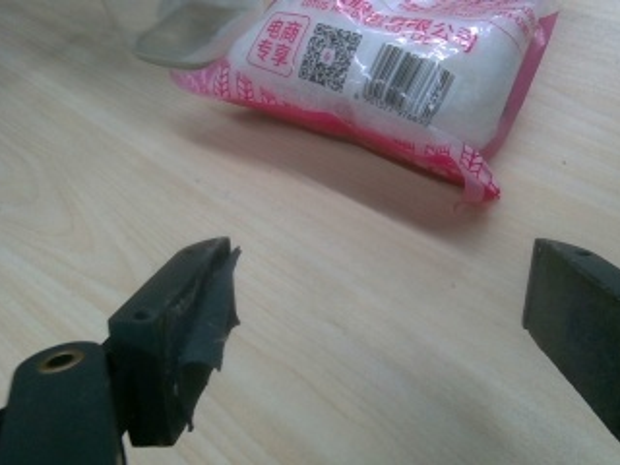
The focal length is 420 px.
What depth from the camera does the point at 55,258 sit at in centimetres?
18.3

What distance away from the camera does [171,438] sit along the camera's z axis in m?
0.069

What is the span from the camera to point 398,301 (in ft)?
0.489

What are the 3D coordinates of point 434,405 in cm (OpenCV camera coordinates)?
(3.9, 5.4, 12.8)

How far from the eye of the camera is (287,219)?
0.578ft

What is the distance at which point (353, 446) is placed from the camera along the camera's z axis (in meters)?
0.126

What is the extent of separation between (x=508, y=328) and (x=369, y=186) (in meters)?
0.079

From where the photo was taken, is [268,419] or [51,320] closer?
[268,419]

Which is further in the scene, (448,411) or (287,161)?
(287,161)

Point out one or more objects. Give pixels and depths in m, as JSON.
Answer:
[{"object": "pink bag", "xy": [386, 66], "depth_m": 0.149}]

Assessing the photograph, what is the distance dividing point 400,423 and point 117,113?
207 millimetres

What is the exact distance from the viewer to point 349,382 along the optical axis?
0.447 ft

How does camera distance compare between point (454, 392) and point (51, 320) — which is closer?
point (454, 392)

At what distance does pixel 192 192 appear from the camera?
0.631 ft

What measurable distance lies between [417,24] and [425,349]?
118mm

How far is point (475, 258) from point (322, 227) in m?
0.061

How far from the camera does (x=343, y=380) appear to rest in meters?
0.137

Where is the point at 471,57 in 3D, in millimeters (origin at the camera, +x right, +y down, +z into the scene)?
(56, -61, 142)
